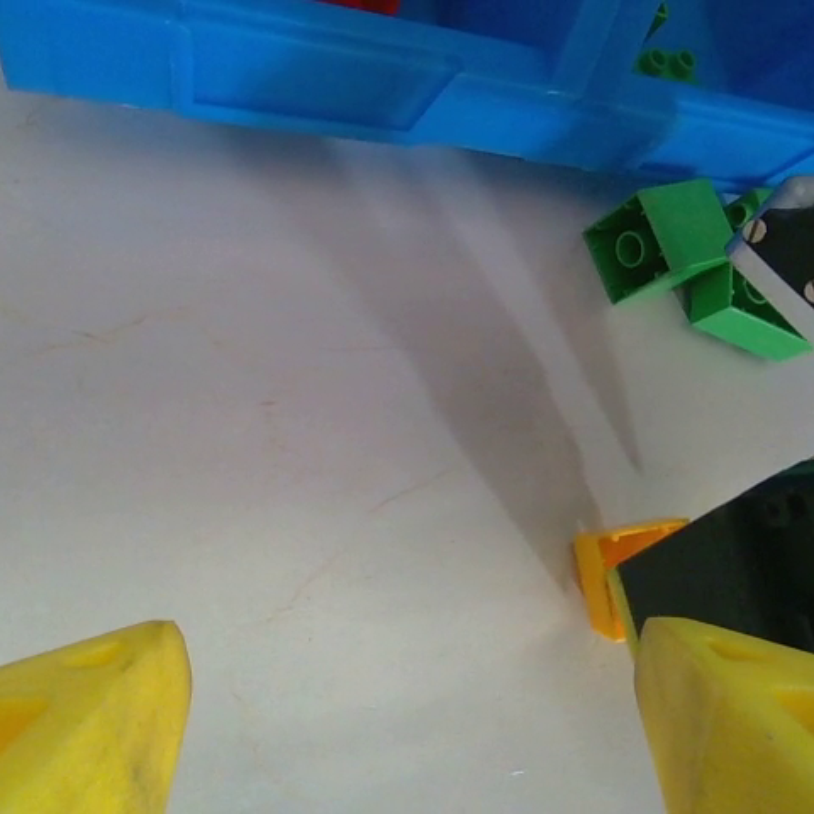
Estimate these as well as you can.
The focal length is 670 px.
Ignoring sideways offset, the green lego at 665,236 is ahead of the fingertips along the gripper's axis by 0.16 m.
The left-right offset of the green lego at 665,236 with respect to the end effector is 0.09 m right.
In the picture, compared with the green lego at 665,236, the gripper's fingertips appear lower.
